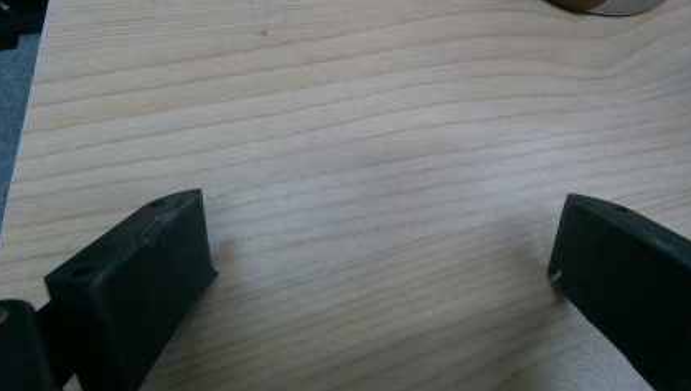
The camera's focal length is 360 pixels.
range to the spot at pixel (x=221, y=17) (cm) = 14
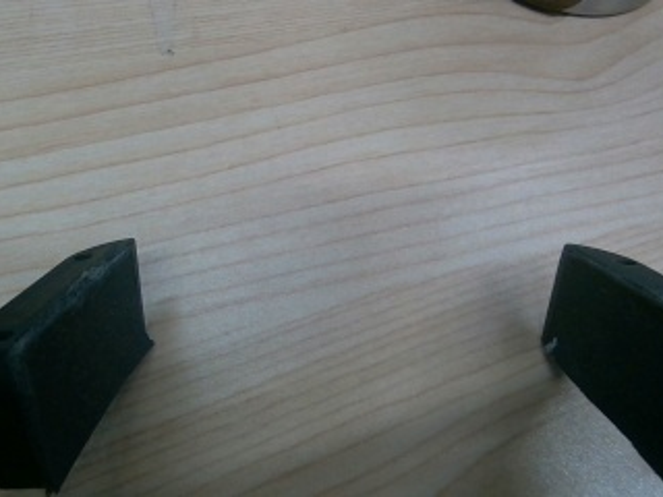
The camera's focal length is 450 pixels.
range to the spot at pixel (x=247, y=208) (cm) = 11
